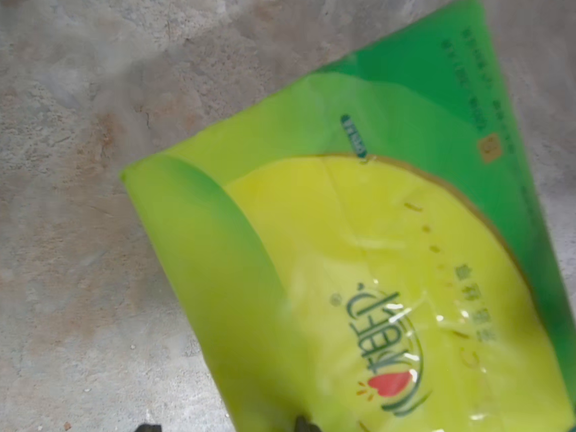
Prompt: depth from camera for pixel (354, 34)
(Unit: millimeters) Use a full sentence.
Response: From the viewpoint of this photo, pixel (354, 34) is 147 millimeters away.

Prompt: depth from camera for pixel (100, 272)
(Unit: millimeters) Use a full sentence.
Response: From the viewpoint of this photo, pixel (100, 272) is 128 millimeters away.

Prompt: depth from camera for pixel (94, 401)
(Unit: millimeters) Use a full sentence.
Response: From the viewpoint of this photo, pixel (94, 401) is 129 millimeters away.

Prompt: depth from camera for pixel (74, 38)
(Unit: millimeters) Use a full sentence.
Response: From the viewpoint of this photo, pixel (74, 38) is 122 millimeters away.

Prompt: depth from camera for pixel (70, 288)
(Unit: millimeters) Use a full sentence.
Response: From the viewpoint of this photo, pixel (70, 288) is 125 millimeters away.

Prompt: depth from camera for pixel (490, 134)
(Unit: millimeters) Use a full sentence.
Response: From the viewpoint of this photo, pixel (490, 134) is 100 millimeters away.

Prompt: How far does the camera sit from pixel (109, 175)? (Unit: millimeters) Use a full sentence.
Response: The distance from the camera to pixel (109, 175) is 127 millimeters.

